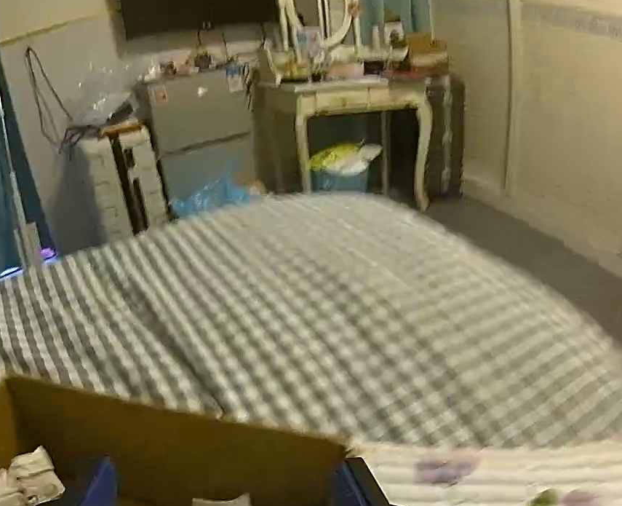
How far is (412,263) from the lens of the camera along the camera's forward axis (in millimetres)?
505

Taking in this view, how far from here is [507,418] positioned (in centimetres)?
32.5

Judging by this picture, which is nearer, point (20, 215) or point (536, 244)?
point (20, 215)

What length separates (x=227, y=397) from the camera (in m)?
0.352

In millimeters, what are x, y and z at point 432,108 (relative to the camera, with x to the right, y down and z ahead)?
(640, -758, 2187)

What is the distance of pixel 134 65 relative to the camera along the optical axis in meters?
1.769

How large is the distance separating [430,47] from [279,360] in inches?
85.55

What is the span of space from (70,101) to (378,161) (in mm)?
1565

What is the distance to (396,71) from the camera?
2041 millimetres

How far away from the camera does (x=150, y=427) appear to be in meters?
0.219

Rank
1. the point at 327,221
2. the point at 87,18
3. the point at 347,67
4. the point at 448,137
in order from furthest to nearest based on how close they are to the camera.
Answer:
1. the point at 448,137
2. the point at 347,67
3. the point at 87,18
4. the point at 327,221

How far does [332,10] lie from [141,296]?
213.0 cm

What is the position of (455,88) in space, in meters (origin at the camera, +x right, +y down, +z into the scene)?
(0.789, -0.892, 2.206)

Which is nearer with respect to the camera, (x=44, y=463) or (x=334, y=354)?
(x=44, y=463)

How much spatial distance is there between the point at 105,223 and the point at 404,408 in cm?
156.2

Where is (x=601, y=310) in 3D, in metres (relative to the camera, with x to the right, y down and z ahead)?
(1.201, 0.157, 1.554)

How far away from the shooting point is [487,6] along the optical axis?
6.635 feet

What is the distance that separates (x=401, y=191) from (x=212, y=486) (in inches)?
93.28

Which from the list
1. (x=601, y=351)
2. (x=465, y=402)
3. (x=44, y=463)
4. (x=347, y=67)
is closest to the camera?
(x=44, y=463)

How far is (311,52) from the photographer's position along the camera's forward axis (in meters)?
2.075

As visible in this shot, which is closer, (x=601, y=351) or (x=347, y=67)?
(x=601, y=351)

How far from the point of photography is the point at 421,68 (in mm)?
2069

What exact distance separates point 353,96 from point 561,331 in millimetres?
1723
